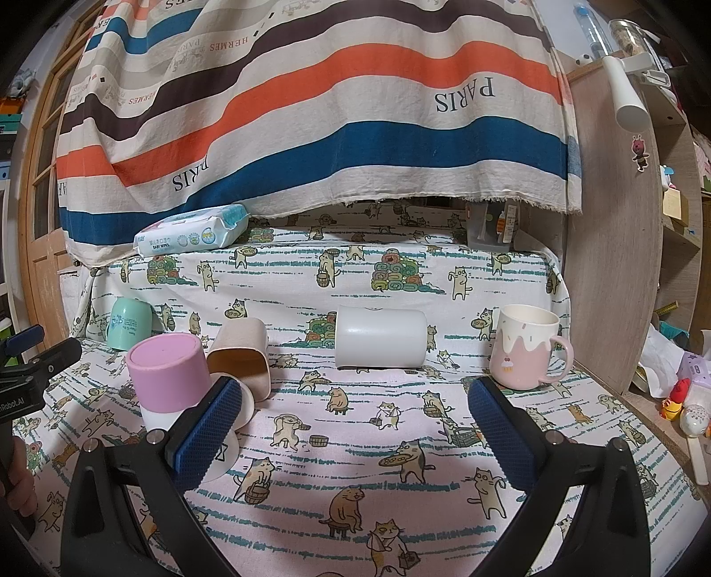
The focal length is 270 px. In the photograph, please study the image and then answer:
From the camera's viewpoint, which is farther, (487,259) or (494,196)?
(487,259)

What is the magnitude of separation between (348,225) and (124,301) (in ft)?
1.460

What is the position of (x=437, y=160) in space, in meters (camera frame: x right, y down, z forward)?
(0.126, -0.215, 0.370)

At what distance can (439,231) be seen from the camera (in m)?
0.485

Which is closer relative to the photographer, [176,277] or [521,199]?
[521,199]

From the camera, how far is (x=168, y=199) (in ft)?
1.450

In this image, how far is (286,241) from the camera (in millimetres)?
450

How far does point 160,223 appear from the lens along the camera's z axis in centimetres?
39.6

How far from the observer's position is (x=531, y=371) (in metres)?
0.270

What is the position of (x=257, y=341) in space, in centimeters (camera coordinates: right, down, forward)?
(-10.6, 4.6, 28.3)

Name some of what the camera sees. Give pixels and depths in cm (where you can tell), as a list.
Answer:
- grey-white cup (378, 340): 32.0 cm
- pink-and-cream mug (527, 346): 26.6 cm
- wooden shelf panel (622, 222)

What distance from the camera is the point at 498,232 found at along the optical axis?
14.40 inches

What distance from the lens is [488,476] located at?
0.170 metres

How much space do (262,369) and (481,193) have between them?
0.360m

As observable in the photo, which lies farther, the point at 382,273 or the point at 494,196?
the point at 382,273

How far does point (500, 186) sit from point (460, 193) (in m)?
0.084

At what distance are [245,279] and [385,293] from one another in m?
0.212

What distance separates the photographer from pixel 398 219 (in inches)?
20.62
